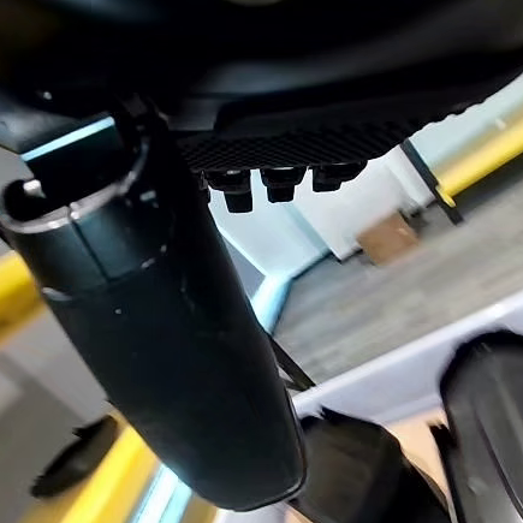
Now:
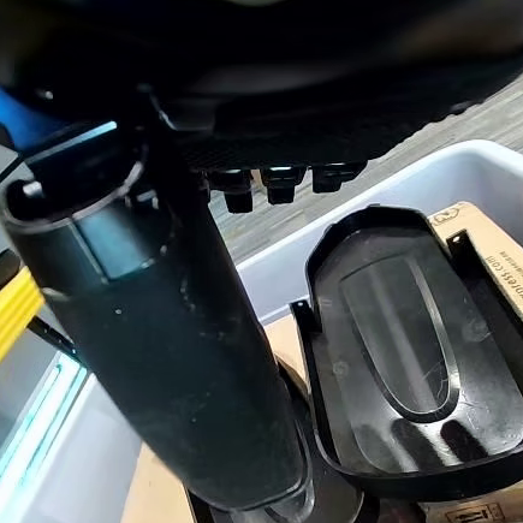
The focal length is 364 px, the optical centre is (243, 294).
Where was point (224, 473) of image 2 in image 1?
on the gripper
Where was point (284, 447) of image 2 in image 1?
on the gripper
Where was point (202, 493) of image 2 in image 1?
on the gripper
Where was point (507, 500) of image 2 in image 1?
out of view
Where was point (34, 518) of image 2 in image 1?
out of view
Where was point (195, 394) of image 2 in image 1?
on the gripper
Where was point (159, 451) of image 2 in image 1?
on the gripper
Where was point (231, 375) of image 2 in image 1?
on the gripper
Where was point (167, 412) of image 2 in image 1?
on the gripper
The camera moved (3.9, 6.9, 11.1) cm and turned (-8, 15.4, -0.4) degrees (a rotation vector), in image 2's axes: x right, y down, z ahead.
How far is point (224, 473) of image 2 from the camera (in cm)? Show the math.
Same point in image 1: it moves with the camera, so can't triangulate
Depth ~ 7.3 cm
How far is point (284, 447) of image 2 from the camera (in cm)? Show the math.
Same point in image 1: it moves with the camera, so can't triangulate
Depth ~ 7.6 cm
